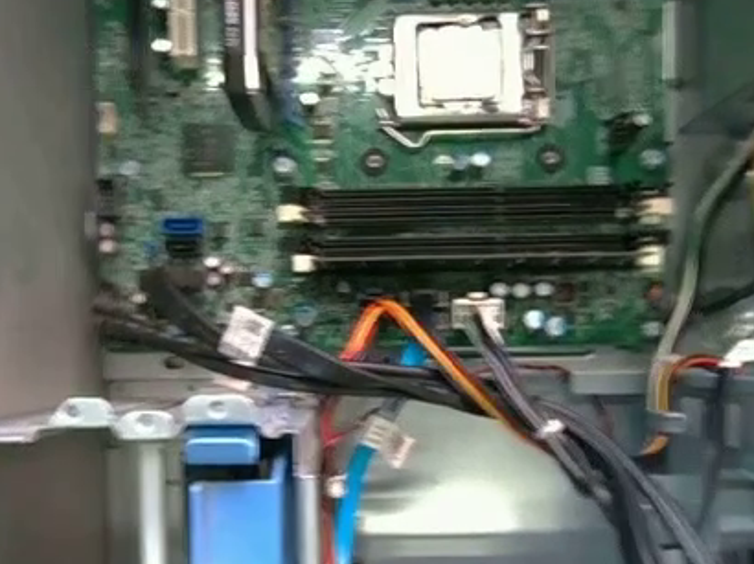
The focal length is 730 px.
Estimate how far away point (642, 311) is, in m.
0.31
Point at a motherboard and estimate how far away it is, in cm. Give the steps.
Location: (344, 124)
Edges: (100, 146), (666, 146)
Size in the image = 666 - 100 = 566 px
Real size ≈ 24.3 cm
Depth = focal length · real size / size in the image = 730 · 24.3 / 566 = 31.3 cm
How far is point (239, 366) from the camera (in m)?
0.26
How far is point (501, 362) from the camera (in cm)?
26.9
